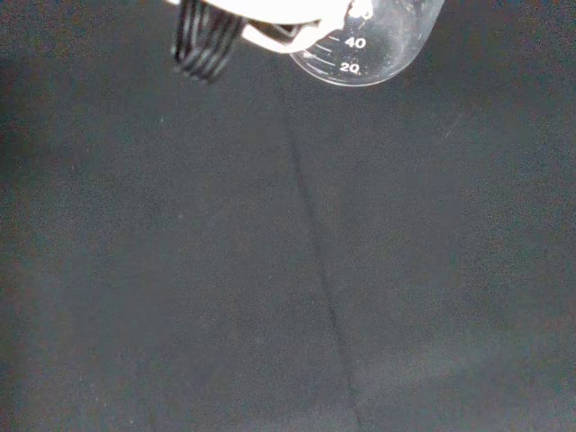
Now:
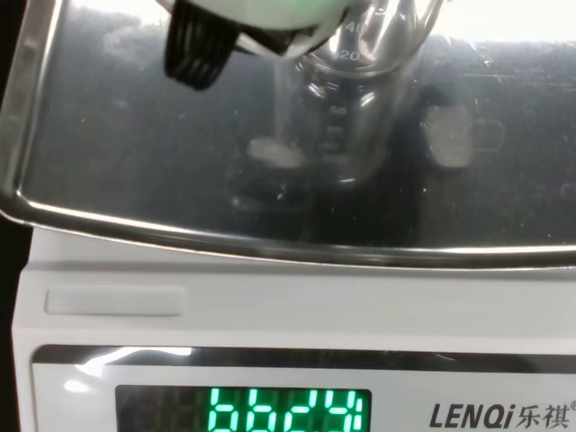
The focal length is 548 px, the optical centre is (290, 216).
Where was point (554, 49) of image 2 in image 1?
out of view
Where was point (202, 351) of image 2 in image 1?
out of view
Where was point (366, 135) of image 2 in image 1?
out of view
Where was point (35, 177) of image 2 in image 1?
out of view
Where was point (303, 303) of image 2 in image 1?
out of view
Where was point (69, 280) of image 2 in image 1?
out of view
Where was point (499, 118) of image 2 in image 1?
out of view
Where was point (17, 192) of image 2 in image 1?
out of view
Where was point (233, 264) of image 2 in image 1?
out of view
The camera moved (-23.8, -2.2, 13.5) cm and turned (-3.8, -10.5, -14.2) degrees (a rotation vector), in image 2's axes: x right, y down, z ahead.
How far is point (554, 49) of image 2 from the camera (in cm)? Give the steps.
Match in image 1: out of view, so can't triangulate
Estimated depth ≈ 17.4 cm
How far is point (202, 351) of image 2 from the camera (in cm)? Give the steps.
Match in image 1: out of view, so can't triangulate
Estimated depth ≈ 16.5 cm
